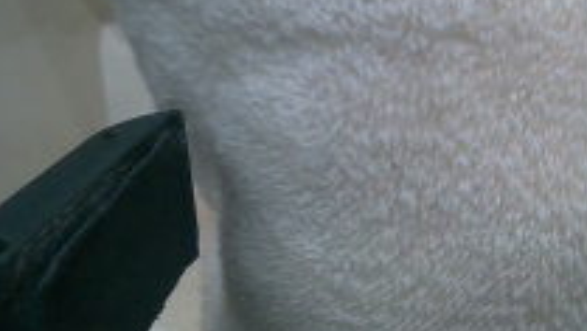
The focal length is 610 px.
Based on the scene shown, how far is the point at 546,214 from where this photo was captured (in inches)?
2.85

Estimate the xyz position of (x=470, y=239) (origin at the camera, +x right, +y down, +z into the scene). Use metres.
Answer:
(0.022, 0.009, 0.076)

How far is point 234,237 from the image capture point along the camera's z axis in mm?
91

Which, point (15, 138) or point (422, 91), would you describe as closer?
point (422, 91)

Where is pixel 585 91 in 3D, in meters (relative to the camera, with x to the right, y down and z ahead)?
(0.036, -0.009, 0.070)

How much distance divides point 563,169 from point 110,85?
194 mm

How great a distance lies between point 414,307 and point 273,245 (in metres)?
0.022

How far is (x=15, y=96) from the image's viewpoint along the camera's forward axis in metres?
0.176

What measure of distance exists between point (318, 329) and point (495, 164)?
37mm

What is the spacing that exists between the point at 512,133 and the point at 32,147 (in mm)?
140

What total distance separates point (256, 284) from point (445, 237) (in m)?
0.029

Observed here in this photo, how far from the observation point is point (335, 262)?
0.083 m

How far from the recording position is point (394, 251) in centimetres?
7.9

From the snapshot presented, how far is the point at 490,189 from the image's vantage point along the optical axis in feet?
0.242

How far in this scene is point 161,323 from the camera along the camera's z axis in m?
0.164

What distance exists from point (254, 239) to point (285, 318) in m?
0.014

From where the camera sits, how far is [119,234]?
77 mm

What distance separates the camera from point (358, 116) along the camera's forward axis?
7.7cm

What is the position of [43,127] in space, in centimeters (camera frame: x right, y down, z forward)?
(-6.8, -1.1, 18.5)
